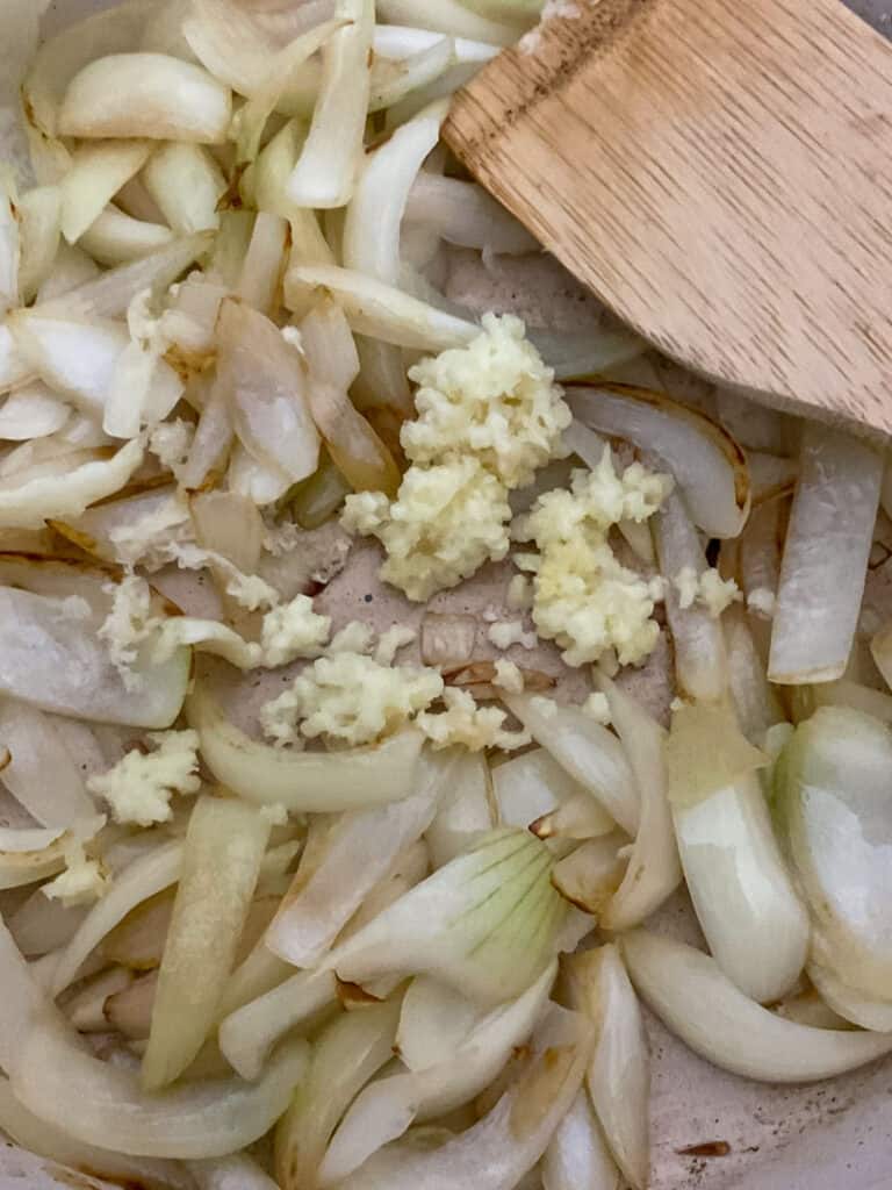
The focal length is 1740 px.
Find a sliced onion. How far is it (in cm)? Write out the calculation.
Position in the image: (146, 1116)
Edge pixels: (13, 1087), (280, 1112)
Span in pixels = √((280 − 13)² + (1112 − 1087)²) = 268 px
True span ≈ 4.3 cm
Distance = focal length × true span / span in pixels = 1740 × 4.3 / 268 = 27.9 cm
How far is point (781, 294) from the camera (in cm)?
28.0
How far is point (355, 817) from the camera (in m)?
0.29
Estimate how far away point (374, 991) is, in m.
0.28
